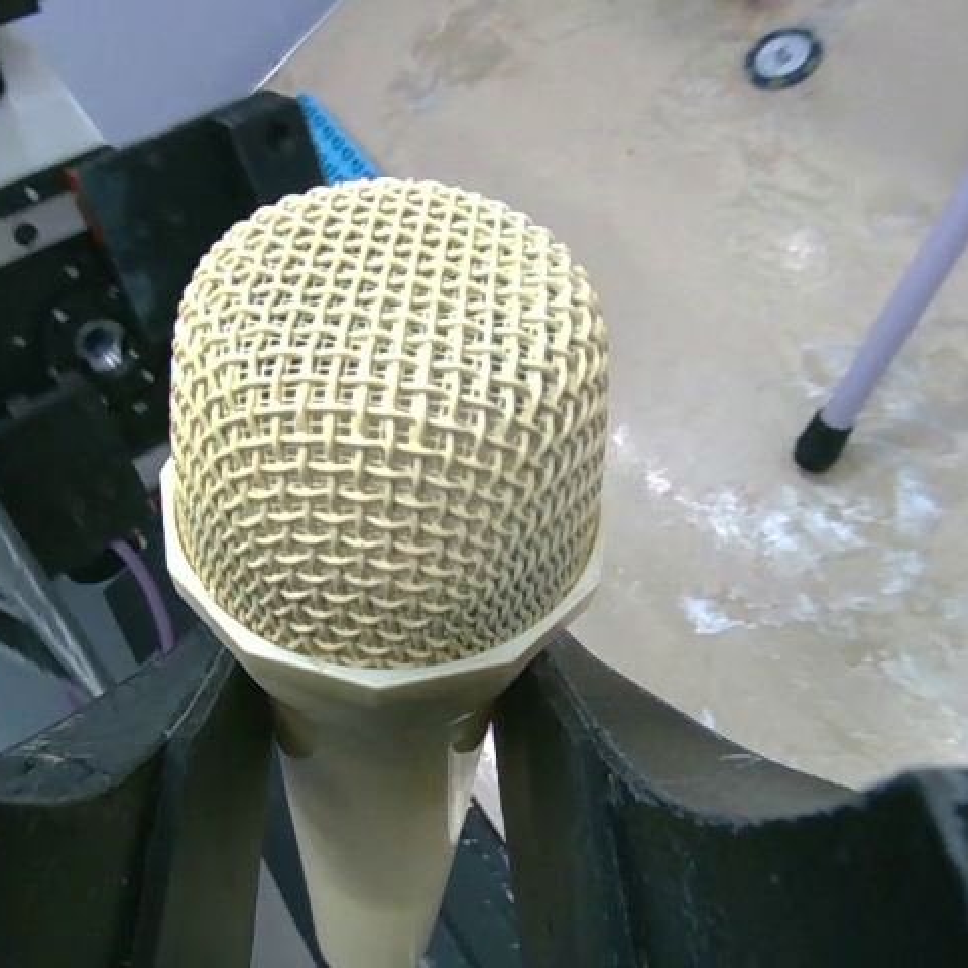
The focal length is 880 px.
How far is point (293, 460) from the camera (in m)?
0.074
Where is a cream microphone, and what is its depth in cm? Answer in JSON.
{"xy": [392, 384], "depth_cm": 7.0}
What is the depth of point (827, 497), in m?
0.396
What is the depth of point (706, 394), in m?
0.440
